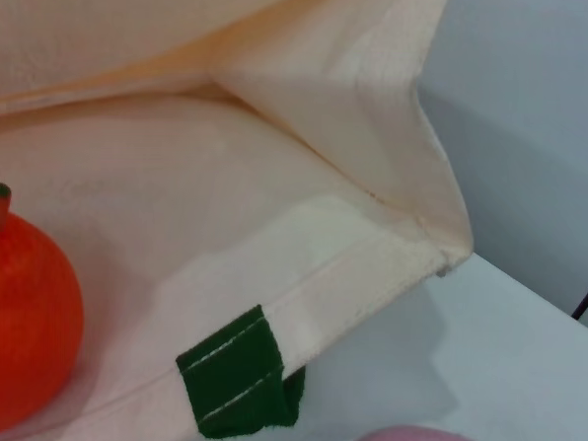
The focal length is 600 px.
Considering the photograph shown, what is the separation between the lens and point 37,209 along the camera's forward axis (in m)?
0.314

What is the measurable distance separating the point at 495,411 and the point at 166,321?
0.495ft

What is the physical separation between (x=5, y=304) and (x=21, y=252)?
0.068 feet

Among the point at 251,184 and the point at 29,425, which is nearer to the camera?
the point at 29,425

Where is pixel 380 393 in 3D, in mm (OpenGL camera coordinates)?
(38, -75, -260)

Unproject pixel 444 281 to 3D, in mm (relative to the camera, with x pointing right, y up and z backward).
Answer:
(77, -31, -305)

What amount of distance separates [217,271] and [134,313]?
44 millimetres

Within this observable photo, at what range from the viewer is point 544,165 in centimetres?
31.4

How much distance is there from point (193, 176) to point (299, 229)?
71 mm

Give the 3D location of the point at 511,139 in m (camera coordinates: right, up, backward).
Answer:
(0.116, 0.043, -0.320)

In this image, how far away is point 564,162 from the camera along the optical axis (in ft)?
1.001

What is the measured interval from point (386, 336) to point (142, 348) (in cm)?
11.1

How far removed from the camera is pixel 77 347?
0.256m

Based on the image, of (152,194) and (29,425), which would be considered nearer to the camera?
(29,425)

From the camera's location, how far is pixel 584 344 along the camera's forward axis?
28.6 centimetres

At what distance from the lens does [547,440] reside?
0.824 feet

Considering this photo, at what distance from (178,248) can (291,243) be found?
58mm

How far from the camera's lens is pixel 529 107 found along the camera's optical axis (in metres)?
0.304

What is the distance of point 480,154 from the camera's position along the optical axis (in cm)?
33.9

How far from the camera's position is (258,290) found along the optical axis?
0.289 meters
